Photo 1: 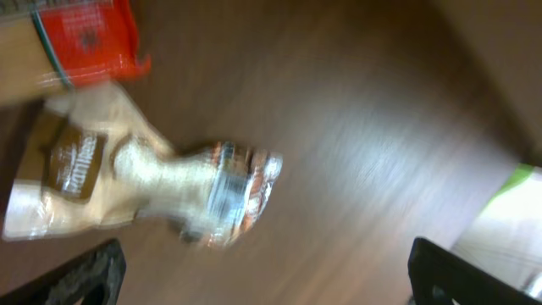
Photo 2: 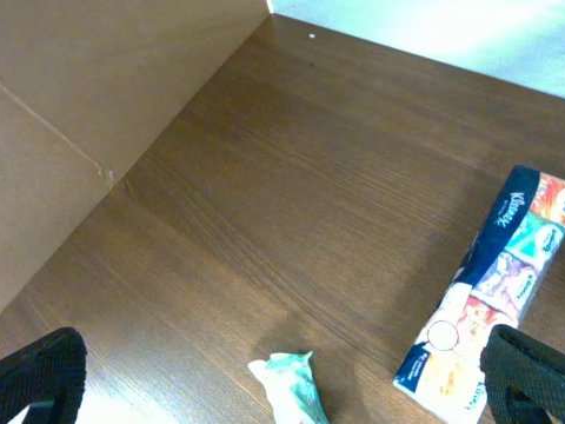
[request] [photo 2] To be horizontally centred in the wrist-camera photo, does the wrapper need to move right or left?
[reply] left
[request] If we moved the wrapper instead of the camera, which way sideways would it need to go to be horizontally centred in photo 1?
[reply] right
